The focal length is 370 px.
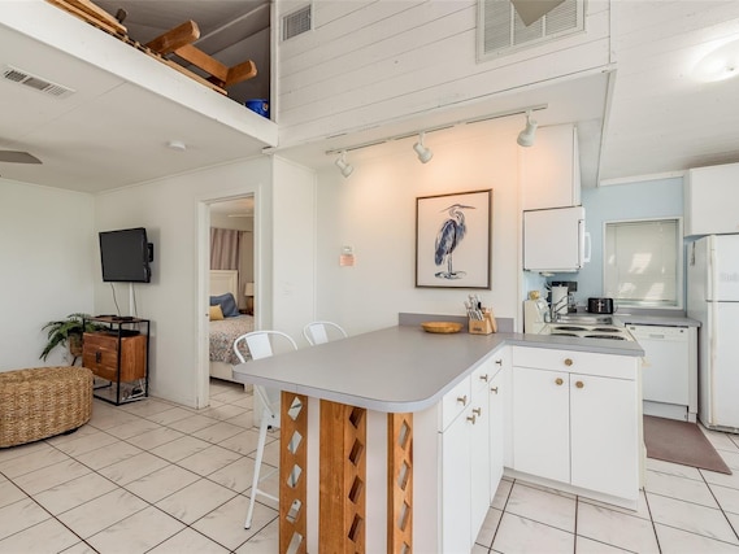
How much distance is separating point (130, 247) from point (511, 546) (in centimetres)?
427

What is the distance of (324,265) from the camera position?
3.61 m

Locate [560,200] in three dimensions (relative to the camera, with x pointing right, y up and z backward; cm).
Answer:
(130, 52, -263)

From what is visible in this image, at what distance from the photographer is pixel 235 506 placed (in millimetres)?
2122

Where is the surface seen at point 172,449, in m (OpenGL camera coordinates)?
(-1.53, -1.33, -2.81)

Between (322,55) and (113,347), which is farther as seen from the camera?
(113,347)

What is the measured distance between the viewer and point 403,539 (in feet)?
4.57

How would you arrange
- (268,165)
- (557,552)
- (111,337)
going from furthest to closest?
(111,337) > (268,165) > (557,552)

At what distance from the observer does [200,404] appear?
3681 mm

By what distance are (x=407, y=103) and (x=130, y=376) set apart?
3.79 m

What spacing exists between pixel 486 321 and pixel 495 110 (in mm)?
1366

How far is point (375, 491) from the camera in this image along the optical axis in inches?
57.1

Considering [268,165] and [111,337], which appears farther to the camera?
[111,337]

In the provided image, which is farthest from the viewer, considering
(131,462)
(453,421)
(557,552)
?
(131,462)

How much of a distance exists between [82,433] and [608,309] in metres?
5.22

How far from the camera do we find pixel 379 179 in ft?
10.9

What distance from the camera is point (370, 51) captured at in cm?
259

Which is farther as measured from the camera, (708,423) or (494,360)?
(708,423)

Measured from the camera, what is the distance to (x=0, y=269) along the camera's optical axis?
3945 mm

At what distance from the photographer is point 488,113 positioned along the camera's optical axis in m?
2.42

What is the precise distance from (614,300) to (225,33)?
5.03m

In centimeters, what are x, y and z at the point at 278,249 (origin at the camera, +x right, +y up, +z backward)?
(-80, 24, -322)

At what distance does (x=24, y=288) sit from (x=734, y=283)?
707 cm
